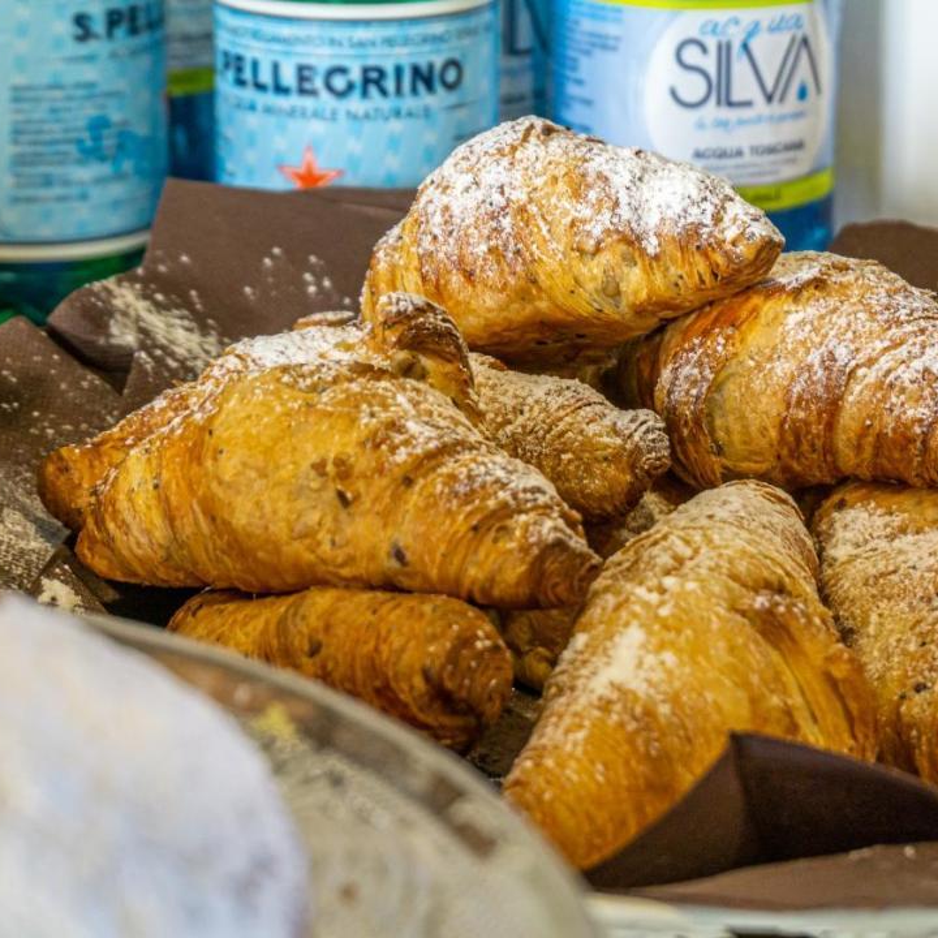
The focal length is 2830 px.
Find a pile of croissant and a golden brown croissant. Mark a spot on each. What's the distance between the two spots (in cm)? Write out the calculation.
Pile of croissant: at (722, 559), depth ≈ 74.5 cm
Golden brown croissant: at (334, 497), depth ≈ 75.8 cm
Difference in the image plane ≈ 10.5 cm
Depth difference = 75.8 - 74.5 = 1.3 cm
Total distance = √(difference in the image plane² + depth difference²) = √(10.5² + 1.3²) = 10.6 cm
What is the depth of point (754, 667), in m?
0.716
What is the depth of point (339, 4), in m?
1.029
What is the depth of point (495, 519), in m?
0.744
